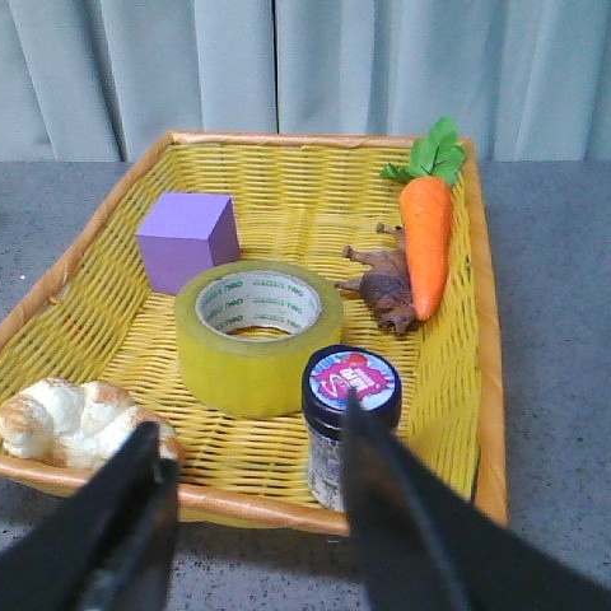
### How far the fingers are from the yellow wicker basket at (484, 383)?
approximately 246 mm

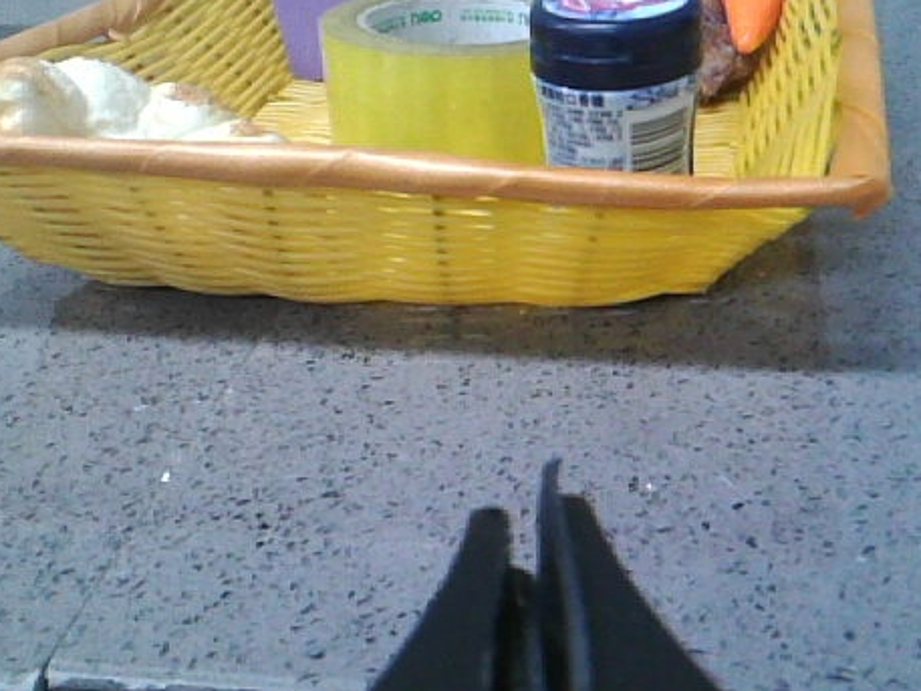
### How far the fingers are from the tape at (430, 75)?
approximately 241 mm

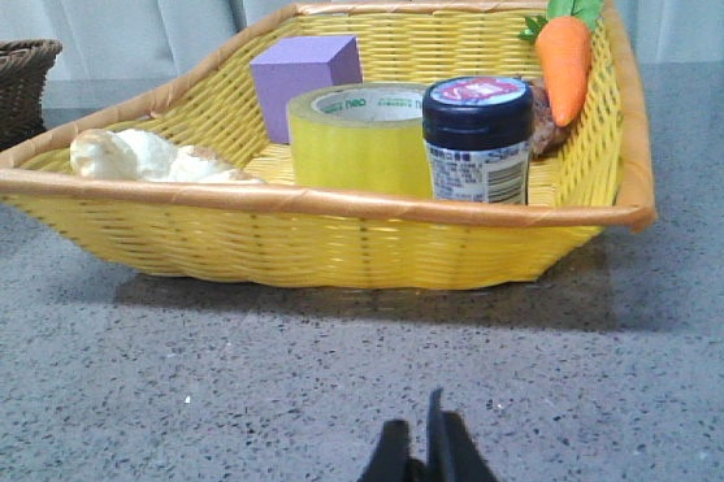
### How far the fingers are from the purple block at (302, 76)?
approximately 380 mm

